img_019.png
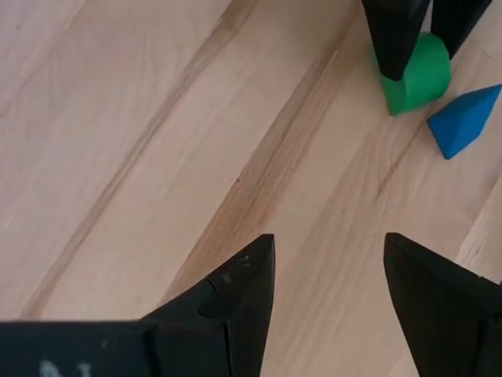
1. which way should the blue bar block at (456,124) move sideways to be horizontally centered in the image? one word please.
left
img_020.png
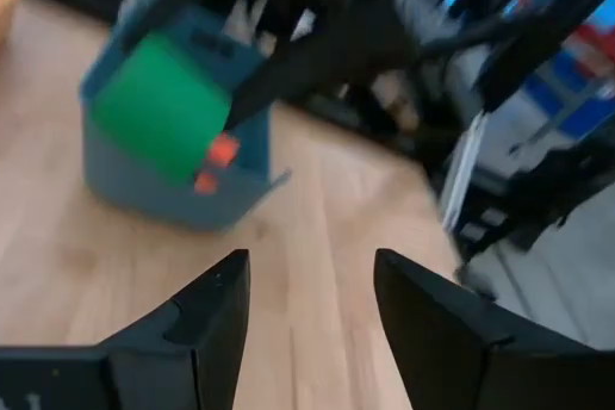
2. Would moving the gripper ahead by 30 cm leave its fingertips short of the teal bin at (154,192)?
no
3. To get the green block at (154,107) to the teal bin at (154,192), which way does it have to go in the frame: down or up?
down
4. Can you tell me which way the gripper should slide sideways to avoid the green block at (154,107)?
right
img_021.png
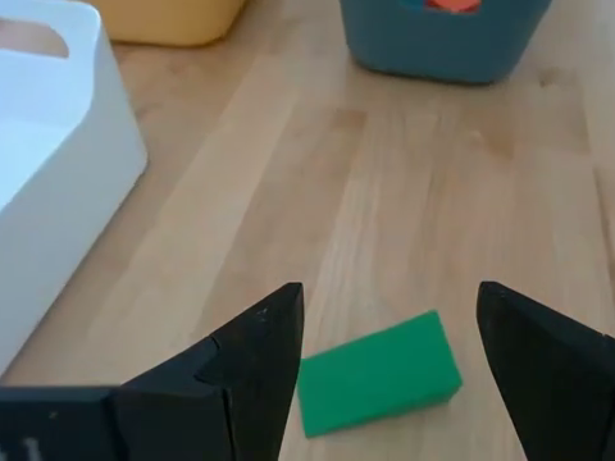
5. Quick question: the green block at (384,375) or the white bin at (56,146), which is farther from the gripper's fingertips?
the white bin
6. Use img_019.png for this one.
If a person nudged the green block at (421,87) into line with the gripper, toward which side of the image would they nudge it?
left
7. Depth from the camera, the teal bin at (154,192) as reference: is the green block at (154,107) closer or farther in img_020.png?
closer
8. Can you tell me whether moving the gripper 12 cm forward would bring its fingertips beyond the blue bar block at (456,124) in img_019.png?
yes
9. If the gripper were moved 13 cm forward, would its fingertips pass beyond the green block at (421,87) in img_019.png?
yes
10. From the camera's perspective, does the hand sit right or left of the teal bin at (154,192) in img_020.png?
right
